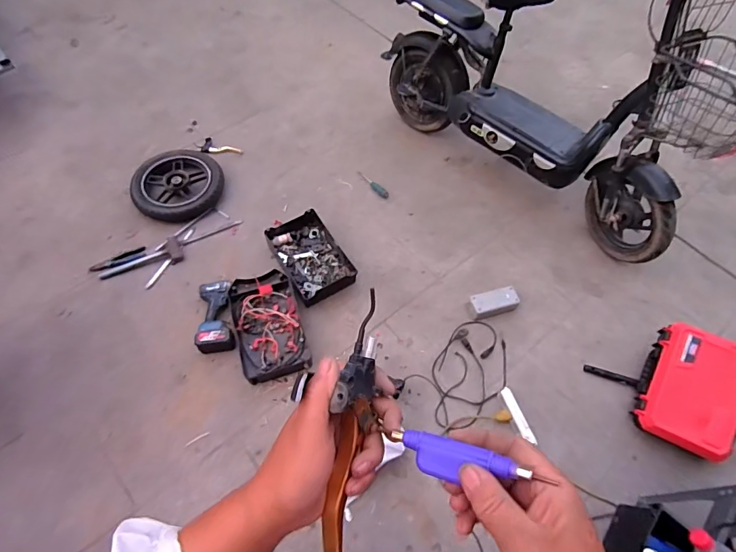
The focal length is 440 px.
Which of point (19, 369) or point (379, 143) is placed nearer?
point (19, 369)

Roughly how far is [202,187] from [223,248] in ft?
0.906

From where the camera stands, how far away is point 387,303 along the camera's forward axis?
4.956 ft

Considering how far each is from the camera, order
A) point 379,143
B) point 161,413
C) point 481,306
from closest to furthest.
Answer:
point 161,413 → point 481,306 → point 379,143

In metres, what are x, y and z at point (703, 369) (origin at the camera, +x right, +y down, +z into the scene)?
(0.963, 0.269, 1.261)

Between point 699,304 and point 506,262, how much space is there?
2.296 ft

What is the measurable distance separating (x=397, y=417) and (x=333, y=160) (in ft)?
5.320

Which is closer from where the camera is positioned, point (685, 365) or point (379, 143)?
point (685, 365)

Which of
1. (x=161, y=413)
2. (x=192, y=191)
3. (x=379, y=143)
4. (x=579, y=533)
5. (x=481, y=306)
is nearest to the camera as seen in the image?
(x=579, y=533)

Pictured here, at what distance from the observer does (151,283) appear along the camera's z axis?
4.959ft

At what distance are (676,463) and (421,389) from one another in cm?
74.9

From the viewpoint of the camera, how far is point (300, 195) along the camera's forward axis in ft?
5.713

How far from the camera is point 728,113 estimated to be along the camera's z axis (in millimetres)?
1177

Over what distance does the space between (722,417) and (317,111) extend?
1.848m

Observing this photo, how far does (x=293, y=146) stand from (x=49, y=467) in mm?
1389

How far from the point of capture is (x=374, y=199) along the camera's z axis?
1.761m

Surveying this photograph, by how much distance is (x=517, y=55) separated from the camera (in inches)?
83.45

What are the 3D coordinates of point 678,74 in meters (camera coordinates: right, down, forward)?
(0.851, -0.553, 1.201)

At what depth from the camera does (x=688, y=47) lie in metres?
1.213

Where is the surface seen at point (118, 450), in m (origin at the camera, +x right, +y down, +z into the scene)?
(-0.691, 0.485, 1.216)

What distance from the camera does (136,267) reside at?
1538 mm

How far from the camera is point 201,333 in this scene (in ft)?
4.458
